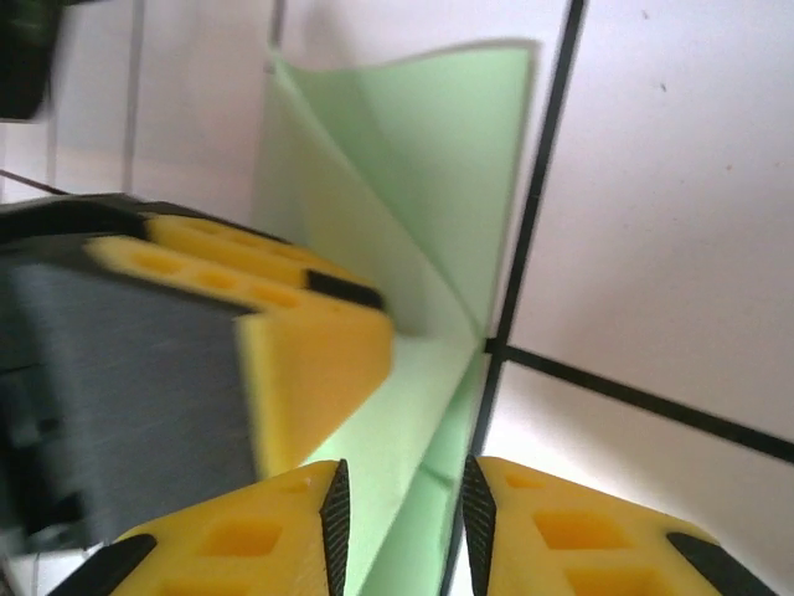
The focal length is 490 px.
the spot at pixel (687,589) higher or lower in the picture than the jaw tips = lower
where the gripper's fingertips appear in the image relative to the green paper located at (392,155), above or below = below
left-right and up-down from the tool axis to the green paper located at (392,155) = 0.3 cm left, 4.9 cm up
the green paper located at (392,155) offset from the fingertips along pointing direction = 6.7 cm
